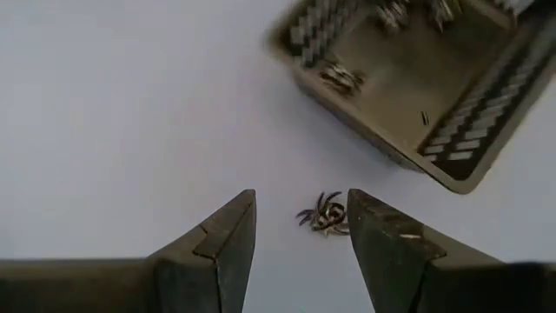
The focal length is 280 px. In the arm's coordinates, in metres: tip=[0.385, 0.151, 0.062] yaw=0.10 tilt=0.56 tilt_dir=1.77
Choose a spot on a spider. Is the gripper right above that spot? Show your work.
Spider: at (327, 216)
Going straight down, the gripper lands at: (300, 207)
Offset right in the image ~ 0.016 m
Offset up in the image ~ -0.005 m
Image right, in the arm's axes = (cos(yaw), sin(yaw)) = (cos(0.10), sin(0.10)) = (0.995, 0.100)
Image up, in the arm's axes = (-sin(yaw), cos(yaw)) = (-0.100, 0.995)
Move = offset right * image right + offset up * image up = 0.016 * (0.995, 0.100) + (-0.005) * (-0.100, 0.995) = (0.016, -0.003) m
New position = tip + move = (0.385, 0.151) + (0.016, -0.003) = (0.401, 0.148) m
Length of the move = sqrt(0.016**2 + (-0.003)**2) = 0.016 m
Lined up (within 0.02 m)? 0.016 < 0.02, so yes
